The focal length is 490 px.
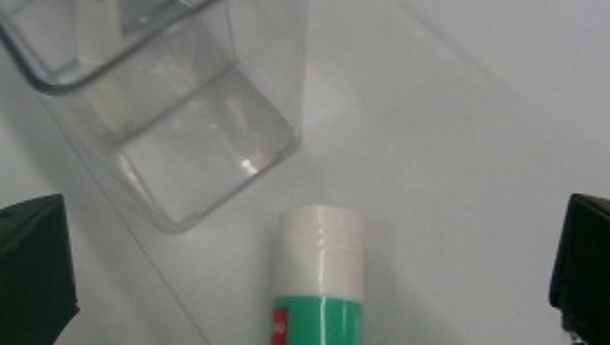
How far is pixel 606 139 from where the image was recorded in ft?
0.57

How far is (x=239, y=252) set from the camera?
0.16 meters

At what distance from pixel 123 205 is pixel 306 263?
71 mm

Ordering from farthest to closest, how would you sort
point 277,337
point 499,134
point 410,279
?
point 499,134, point 410,279, point 277,337

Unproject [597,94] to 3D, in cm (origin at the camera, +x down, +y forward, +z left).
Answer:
(-2.8, 18.2, -10.4)

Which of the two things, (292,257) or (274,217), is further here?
(274,217)

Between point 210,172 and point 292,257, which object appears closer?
point 292,257

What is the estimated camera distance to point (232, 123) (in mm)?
175

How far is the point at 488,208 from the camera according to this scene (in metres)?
0.16

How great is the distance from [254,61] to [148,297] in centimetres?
9.5

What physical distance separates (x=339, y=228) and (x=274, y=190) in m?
0.04

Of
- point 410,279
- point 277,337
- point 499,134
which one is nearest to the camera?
point 277,337

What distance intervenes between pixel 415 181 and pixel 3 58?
16.7cm

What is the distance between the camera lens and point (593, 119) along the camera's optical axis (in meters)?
0.18

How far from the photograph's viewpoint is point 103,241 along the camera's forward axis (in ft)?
0.51

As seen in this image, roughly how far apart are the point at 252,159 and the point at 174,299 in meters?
0.05

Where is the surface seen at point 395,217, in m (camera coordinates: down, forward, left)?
(0.015, 0.162, -0.029)

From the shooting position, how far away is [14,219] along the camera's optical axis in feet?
0.24

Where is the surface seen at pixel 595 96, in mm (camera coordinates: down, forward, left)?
(-27, 181, -103)

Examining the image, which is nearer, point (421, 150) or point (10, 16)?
point (421, 150)

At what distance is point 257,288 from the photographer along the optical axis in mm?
151

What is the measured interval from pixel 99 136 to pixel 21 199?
3.5cm

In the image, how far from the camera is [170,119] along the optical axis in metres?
0.17
